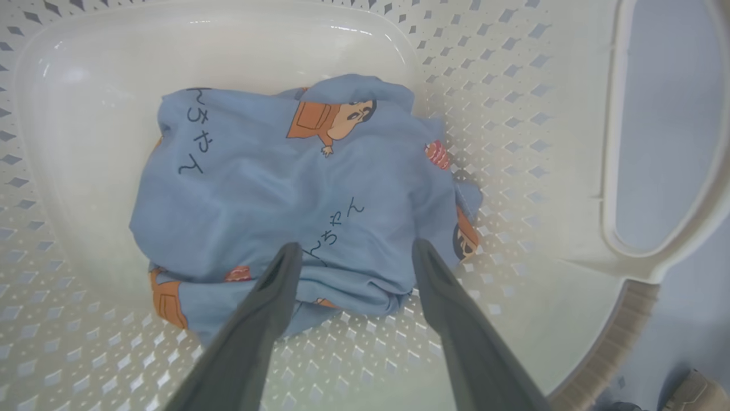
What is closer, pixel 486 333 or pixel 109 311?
pixel 486 333

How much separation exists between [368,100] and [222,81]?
0.088 meters

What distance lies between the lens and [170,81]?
15.7cm

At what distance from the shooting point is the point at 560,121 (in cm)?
11.6

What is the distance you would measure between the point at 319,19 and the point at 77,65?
5.32 inches

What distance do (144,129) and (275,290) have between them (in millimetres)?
145

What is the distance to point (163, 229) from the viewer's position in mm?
141

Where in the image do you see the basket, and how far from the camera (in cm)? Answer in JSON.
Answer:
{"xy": [513, 115], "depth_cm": 13.5}

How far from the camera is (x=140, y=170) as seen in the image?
0.533 feet

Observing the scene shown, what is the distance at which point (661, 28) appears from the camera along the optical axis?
0.253 m

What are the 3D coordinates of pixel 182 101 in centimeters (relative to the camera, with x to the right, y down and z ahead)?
(-8.7, -4.6, 13.1)

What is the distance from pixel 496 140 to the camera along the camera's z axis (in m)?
0.149

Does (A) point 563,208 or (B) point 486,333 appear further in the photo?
(A) point 563,208

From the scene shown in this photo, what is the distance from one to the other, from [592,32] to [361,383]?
0.170 m

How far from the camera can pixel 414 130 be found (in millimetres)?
156

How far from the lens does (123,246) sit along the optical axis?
16.6 centimetres

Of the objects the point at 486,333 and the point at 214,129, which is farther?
the point at 214,129

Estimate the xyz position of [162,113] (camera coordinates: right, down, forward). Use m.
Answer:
(-0.098, -0.041, 0.133)
